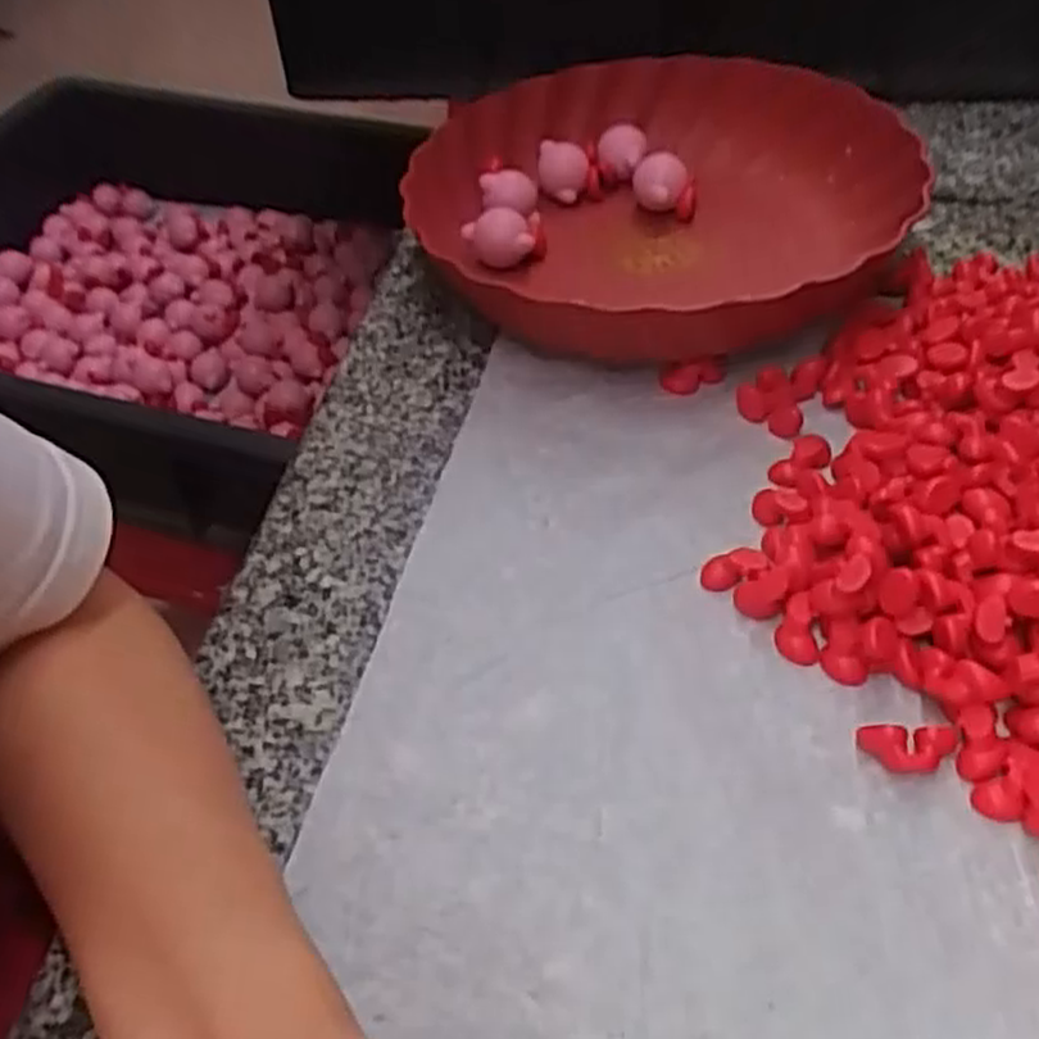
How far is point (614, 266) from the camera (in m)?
0.476
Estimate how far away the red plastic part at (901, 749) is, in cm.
33.1
